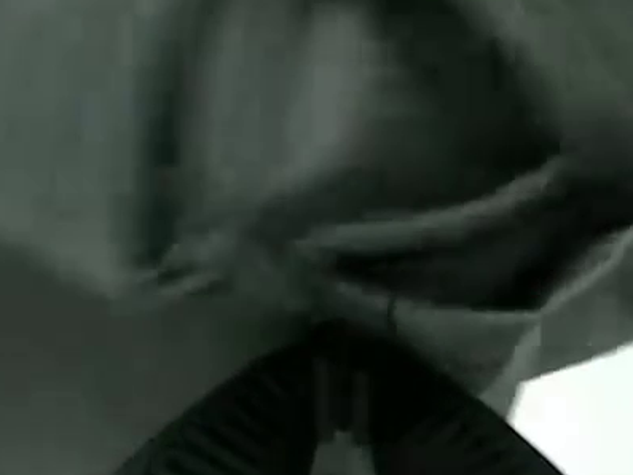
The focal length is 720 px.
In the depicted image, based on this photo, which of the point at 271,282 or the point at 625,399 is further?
the point at 625,399

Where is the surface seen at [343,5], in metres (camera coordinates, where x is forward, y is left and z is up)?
(0.106, -0.004, 0.034)

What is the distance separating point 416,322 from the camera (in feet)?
0.399

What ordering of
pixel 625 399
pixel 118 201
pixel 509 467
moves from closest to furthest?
pixel 509 467, pixel 118 201, pixel 625 399

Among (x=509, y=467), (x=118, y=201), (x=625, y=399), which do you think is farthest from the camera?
(x=625, y=399)

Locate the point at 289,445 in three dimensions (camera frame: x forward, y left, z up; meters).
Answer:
(0.101, 0.004, -0.029)

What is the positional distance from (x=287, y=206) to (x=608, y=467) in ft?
0.448

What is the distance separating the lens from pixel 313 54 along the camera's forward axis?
10.9 cm

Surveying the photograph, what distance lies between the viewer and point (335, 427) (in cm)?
12.1

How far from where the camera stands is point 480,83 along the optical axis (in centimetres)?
10.8

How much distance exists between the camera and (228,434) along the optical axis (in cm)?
10.2

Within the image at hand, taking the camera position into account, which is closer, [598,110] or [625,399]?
[598,110]

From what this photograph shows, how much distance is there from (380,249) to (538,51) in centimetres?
4.0

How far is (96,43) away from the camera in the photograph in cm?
11.1

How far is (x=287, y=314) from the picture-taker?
126 mm

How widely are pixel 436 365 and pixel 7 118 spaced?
8.1 cm

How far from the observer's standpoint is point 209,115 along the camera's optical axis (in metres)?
0.114

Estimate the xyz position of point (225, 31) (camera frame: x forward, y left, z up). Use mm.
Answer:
(109, 13, 30)

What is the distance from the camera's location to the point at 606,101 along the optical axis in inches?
4.16

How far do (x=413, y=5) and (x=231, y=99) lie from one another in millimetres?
31

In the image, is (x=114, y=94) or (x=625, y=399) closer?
(x=114, y=94)

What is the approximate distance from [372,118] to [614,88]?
37 mm

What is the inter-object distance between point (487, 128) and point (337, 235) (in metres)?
0.030
